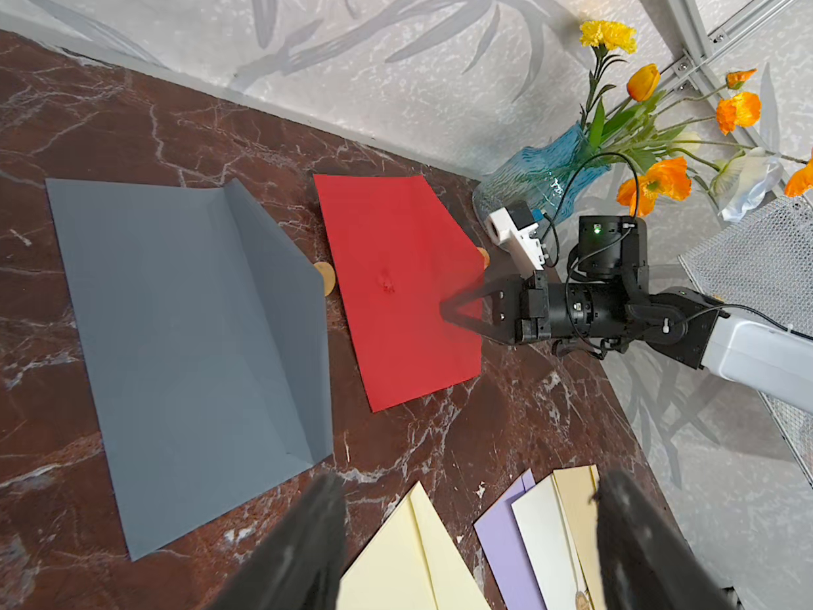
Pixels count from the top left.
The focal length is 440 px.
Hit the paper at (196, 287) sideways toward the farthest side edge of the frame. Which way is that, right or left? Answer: right
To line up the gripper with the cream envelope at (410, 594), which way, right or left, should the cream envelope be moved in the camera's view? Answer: right
